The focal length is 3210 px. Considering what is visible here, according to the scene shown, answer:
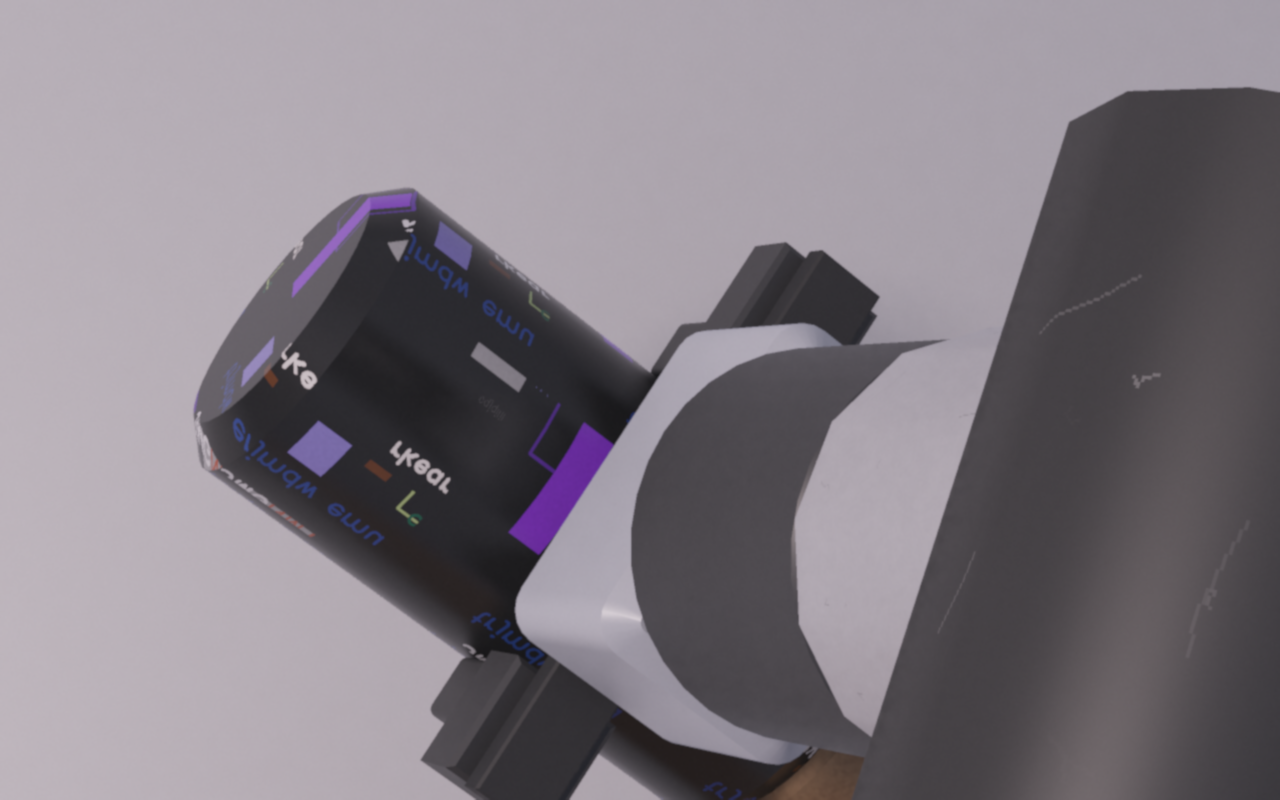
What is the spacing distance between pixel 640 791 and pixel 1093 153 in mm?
362

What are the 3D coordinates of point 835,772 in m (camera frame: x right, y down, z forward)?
(0.035, 0.067, 0.579)

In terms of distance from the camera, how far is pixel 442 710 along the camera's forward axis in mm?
569

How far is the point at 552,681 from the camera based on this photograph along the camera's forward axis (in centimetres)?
53.3

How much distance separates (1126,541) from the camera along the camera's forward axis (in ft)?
1.131

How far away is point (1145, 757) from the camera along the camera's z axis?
0.337 metres

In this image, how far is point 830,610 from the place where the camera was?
1.383ft

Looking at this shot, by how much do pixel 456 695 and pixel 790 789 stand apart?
0.064 m

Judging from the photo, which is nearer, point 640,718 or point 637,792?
point 640,718

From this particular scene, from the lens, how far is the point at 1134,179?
0.364m

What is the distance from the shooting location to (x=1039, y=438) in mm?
359

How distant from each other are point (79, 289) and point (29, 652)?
8.3cm

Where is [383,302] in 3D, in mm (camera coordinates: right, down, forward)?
(-43, -16, 542)

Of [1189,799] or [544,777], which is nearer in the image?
[1189,799]

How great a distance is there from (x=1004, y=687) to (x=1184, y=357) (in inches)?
1.61

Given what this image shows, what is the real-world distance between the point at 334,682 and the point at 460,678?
14.9cm

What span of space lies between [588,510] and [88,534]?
9.03 inches

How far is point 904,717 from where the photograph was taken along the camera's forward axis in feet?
1.195

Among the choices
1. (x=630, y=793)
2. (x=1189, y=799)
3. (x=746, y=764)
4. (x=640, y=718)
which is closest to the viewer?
(x=1189, y=799)

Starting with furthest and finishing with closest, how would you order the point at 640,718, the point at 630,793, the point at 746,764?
the point at 630,793
the point at 746,764
the point at 640,718

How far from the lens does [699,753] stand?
0.575 metres

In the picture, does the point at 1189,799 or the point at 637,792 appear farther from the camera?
the point at 637,792

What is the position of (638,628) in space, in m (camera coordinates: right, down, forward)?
(0.000, 0.035, 0.489)
